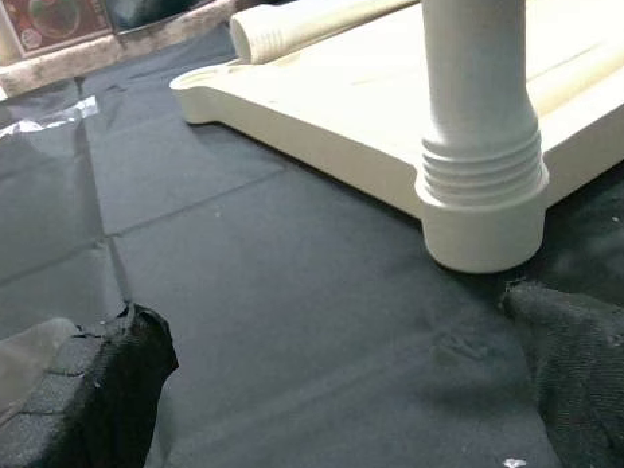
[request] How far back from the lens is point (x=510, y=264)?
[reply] 0.233 m.
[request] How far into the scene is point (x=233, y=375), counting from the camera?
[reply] 0.217 m.
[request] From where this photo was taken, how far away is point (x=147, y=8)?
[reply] 1.070 m.
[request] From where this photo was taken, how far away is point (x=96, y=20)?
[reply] 1.065 m.
